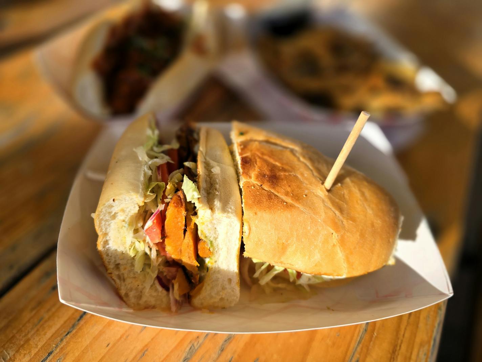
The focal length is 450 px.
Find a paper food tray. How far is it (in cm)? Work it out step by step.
Pixel: (256, 316)
Opposite edges: (60, 252), (438, 252)
Size in the image = 438 − 60 = 378 px
True size ≈ 21.2 cm
Distance from the camera = focal length × true size / size in the image = 450 × 21.2 / 378 = 25.2 cm
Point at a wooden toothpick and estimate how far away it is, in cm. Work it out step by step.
Pixel: (346, 149)
Opposite edges: (325, 187), (366, 111)
Size in the image = √((366 − 325)² + (187 − 111)²) = 86 px
True size ≈ 4.5 cm
Distance from the camera = focal length × true size / size in the image = 450 × 4.5 / 86 = 23.5 cm
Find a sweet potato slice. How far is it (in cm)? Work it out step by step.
Pixel: (175, 225)
Opposite edges: (173, 258), (178, 191)
Size in the image = √((178 − 173)² + (258 − 191)²) = 67 px
True size ≈ 3.4 cm
Distance from the camera = focal length × true size / size in the image = 450 × 3.4 / 67 = 22.8 cm
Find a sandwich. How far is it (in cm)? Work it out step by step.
Pixel: (171, 218)
Opposite edges: (151, 114), (178, 308)
Size in the image = √((178 − 151)² + (308 − 114)²) = 196 px
True size ≈ 10.1 cm
Distance from the camera = focal length × true size / size in the image = 450 × 10.1 / 196 = 23.2 cm
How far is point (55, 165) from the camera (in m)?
0.35
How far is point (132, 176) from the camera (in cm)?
23.0
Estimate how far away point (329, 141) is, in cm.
31.5
